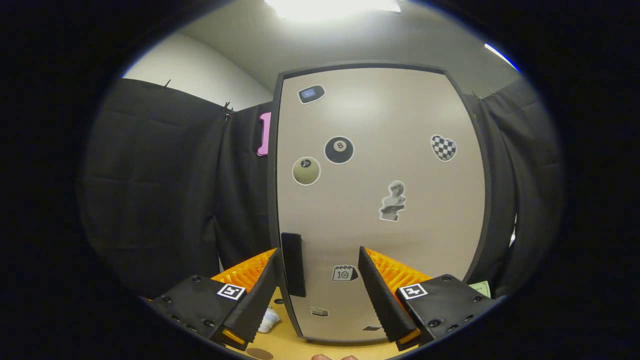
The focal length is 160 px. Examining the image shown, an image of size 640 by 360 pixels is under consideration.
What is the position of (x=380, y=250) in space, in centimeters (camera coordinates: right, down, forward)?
(8.6, 10.9, 20.0)

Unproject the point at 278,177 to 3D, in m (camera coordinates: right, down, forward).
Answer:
(-0.062, -0.011, 0.229)

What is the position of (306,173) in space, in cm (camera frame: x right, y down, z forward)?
(-2.0, -1.7, 22.3)

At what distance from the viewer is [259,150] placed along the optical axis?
2.858ft

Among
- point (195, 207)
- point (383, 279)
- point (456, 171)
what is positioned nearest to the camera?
point (383, 279)

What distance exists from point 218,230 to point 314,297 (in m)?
0.834

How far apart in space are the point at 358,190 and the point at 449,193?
0.469 feet

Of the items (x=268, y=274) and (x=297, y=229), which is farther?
(x=297, y=229)

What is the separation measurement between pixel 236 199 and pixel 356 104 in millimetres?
843

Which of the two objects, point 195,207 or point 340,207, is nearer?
point 340,207

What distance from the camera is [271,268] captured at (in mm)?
111

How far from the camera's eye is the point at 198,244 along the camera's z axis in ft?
2.414

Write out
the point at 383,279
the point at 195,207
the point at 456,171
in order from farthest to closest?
1. the point at 195,207
2. the point at 456,171
3. the point at 383,279

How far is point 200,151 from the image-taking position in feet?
2.824

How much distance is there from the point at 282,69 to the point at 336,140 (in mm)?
2293

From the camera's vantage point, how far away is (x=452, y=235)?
0.574 feet

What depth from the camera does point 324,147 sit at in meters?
0.220

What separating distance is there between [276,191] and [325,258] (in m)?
0.135

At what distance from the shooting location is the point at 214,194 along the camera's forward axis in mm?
820

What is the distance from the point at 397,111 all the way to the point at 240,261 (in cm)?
105.2

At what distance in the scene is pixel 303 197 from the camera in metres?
0.222

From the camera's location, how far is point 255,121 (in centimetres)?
93.1

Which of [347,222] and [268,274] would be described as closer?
[268,274]
